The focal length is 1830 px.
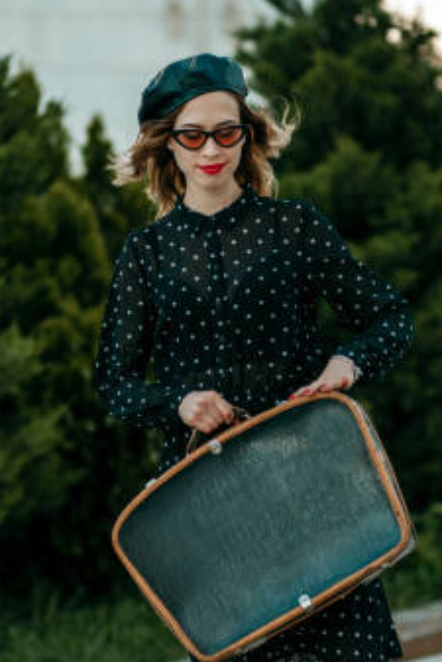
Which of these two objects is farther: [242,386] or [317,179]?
[317,179]

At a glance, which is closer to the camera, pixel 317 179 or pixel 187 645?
pixel 187 645

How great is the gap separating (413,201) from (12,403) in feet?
9.53

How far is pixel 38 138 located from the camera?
858 centimetres

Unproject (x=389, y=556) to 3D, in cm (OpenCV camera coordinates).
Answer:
(33, 44, 359)

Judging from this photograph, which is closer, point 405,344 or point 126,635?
point 405,344

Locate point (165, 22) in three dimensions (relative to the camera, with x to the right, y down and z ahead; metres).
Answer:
(-1.96, -10.92, 65.57)

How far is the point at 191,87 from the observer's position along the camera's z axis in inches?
156

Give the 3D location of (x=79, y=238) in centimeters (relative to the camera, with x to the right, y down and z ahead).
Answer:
(-67, -44, 872)

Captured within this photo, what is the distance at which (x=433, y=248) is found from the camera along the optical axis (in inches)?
388

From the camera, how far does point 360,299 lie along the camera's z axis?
13.2ft

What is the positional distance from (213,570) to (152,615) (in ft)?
13.4

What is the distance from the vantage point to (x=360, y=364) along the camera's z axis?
3874 mm

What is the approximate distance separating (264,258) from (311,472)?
1.67 feet

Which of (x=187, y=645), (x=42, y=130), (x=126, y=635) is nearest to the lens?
(x=187, y=645)

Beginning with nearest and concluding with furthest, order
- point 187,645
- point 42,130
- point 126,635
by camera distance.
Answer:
point 187,645
point 126,635
point 42,130

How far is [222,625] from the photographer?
3.71m

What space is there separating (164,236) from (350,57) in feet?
20.7

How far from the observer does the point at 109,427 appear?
8.19 metres

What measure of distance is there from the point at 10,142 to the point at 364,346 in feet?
14.2

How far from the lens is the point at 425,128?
407 inches

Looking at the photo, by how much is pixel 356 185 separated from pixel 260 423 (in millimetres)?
6156

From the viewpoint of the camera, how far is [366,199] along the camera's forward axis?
9880mm
